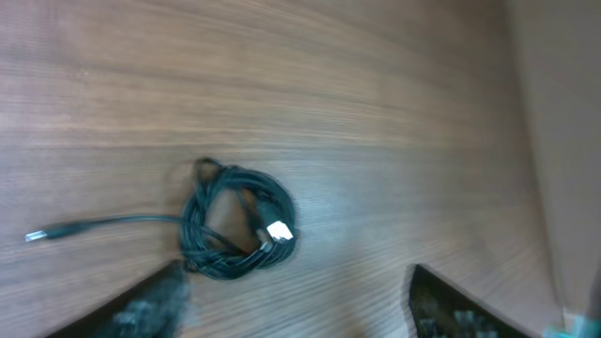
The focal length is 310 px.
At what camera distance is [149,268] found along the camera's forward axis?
0.21 m

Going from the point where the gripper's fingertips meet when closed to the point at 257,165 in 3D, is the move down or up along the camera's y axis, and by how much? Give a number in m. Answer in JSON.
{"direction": "up", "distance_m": 0.038}

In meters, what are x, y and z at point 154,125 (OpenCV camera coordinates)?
(-0.109, -0.033, 0.226)

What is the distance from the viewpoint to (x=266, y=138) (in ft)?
0.93

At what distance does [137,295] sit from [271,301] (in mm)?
213

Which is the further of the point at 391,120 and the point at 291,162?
the point at 391,120

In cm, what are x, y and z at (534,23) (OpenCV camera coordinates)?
(56.4, -35.3, 72.8)

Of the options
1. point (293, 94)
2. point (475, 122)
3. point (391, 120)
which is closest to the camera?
point (293, 94)

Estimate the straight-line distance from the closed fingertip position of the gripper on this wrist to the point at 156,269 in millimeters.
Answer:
160

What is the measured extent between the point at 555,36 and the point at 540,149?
0.864 ft

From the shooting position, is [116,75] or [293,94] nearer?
[116,75]

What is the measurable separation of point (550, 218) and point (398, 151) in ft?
1.90

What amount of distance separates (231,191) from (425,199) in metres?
0.29

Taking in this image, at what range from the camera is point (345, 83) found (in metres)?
0.36

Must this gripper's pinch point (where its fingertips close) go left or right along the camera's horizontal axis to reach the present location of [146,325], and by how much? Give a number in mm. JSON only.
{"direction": "left", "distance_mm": 37}

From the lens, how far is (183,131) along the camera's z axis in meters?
0.24

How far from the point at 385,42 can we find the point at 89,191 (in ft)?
1.26

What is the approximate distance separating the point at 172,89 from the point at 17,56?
0.09m

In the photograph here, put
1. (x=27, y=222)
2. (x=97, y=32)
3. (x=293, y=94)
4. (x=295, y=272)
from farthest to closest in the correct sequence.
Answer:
(x=293, y=94) → (x=295, y=272) → (x=97, y=32) → (x=27, y=222)

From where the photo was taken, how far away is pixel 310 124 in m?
0.32

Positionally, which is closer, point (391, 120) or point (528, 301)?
point (391, 120)

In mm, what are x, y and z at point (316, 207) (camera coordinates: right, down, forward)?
(16, 37, 308)

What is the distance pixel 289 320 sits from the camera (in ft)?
0.89

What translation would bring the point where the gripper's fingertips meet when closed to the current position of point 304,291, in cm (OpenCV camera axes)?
(0.4, 8.1, 19.1)

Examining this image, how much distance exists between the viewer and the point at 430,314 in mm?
82

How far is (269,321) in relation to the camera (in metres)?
0.26

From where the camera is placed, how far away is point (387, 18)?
427 mm
